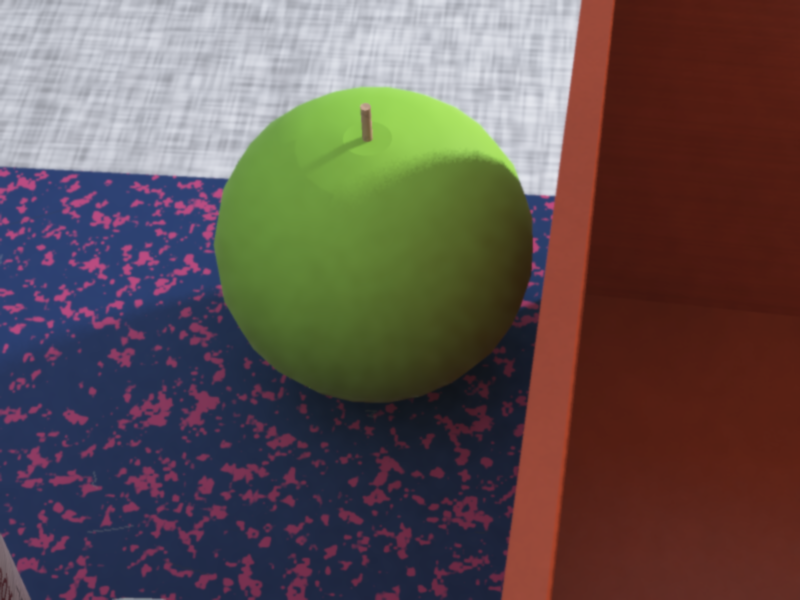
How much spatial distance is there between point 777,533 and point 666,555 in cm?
2.8

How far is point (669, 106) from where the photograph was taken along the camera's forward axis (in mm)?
355

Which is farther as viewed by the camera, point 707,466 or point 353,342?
point 707,466

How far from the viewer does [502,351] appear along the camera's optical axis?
404 millimetres

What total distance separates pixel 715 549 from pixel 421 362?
0.085 m

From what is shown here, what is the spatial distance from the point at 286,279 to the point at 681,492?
114 mm

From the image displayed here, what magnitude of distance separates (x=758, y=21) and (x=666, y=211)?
0.215 feet

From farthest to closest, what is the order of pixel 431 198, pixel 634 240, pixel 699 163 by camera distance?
pixel 634 240, pixel 699 163, pixel 431 198

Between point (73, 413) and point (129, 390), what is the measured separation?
0.016 m

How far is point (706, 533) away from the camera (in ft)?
1.188

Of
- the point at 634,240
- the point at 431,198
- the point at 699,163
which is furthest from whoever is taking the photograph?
the point at 634,240

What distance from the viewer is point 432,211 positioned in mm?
343

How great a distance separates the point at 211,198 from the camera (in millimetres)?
445

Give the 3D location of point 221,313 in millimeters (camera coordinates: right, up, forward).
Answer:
(-50, -4, 416)

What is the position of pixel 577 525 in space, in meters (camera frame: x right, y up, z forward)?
(0.044, -0.056, 0.365)

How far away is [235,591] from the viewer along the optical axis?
359 millimetres

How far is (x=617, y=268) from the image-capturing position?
1.319 feet

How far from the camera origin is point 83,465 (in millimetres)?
384

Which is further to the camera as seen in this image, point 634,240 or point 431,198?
point 634,240

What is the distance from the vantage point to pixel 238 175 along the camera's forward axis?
364 mm

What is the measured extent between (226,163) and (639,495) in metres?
1.049

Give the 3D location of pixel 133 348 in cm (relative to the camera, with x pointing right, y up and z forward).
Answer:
(-7.4, -1.3, 40.9)
